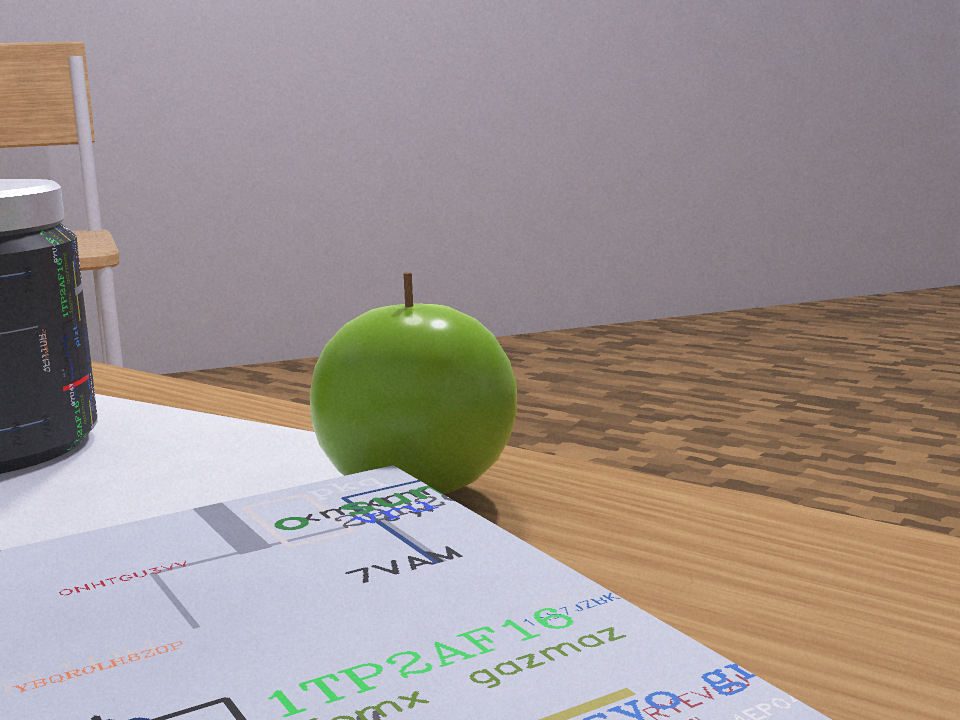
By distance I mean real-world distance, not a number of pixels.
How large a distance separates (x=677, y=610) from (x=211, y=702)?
12.6cm

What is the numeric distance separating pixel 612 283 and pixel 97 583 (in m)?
3.334

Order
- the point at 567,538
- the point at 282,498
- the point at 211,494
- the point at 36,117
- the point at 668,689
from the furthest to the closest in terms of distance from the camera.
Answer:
the point at 36,117 → the point at 211,494 → the point at 567,538 → the point at 282,498 → the point at 668,689

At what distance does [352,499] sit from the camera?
0.291 m

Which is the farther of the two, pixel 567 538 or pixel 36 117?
pixel 36 117

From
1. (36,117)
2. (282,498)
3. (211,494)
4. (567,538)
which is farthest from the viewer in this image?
(36,117)

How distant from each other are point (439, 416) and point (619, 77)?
321.5 centimetres

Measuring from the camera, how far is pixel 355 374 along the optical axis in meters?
0.330

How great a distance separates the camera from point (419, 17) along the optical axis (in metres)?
3.158

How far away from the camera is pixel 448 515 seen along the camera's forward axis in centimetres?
27.8

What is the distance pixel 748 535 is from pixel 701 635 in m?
0.064

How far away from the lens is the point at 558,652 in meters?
0.210

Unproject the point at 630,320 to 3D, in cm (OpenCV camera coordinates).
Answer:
(46.8, -12.3, 358.0)

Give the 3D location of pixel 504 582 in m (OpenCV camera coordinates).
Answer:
(0.005, 0.046, 0.240)

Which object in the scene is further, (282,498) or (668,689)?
(282,498)

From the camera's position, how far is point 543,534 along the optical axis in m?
0.331

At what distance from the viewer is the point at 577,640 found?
0.214m

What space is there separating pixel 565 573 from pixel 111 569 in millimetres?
100

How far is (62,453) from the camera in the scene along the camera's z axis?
0.410 meters

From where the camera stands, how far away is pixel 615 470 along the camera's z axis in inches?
15.08

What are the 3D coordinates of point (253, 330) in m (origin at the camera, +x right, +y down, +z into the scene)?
(-0.626, -0.082, 3.182)

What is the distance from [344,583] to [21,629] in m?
0.064

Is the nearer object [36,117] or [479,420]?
[479,420]
